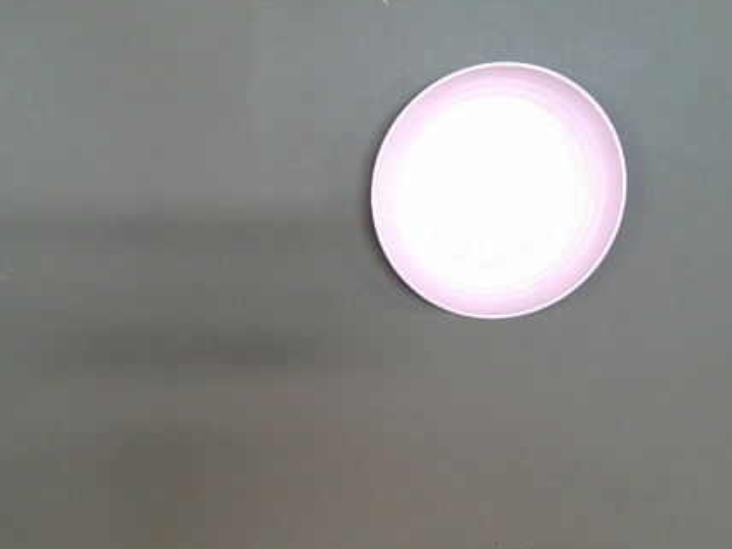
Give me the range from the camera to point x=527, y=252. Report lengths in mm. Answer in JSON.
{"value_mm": 544}
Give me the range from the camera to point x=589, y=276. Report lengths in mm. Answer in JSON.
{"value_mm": 535}
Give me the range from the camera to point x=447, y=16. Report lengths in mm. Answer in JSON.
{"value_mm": 522}
